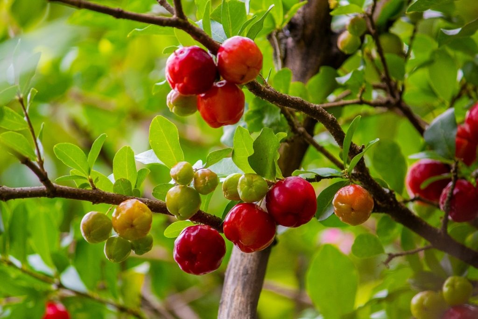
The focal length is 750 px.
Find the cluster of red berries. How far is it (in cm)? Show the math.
Pixel: (203, 78)
Edges: (167, 104), (261, 53)
Size in pixels = √((261 − 167)² + (104 − 53)²) = 107 px
Actual size ≈ 4.2 cm
Depth = focal length × actual size / size in pixels = 750 × 4.2 / 107 = 29.4 cm
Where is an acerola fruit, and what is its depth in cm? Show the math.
Pixel: (249, 227)
Edges: (227, 215), (272, 240)
Size in pixels = √((272 − 227)² + (240 − 215)²) = 51 px
Actual size ≈ 2.1 cm
Depth = focal length × actual size / size in pixels = 750 × 2.1 / 51 = 30.9 cm
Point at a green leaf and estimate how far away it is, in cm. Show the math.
Pixel: (165, 141)
Edges: (156, 116), (174, 165)
Size in pixels = √((174 − 156)² + (165 − 116)²) = 52 px
Actual size ≈ 2.3 cm
Depth = focal length × actual size / size in pixels = 750 × 2.3 / 52 = 33.2 cm
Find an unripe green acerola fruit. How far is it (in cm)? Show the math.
Pixel: (182, 202)
Edges: (165, 194), (199, 208)
Size in pixels = √((199 − 165)² + (208 − 194)²) = 37 px
Actual size ≈ 1.4 cm
Depth = focal length × actual size / size in pixels = 750 × 1.4 / 37 = 28.4 cm
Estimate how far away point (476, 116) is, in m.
0.395
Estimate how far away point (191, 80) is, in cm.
29.1
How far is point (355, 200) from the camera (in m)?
0.313
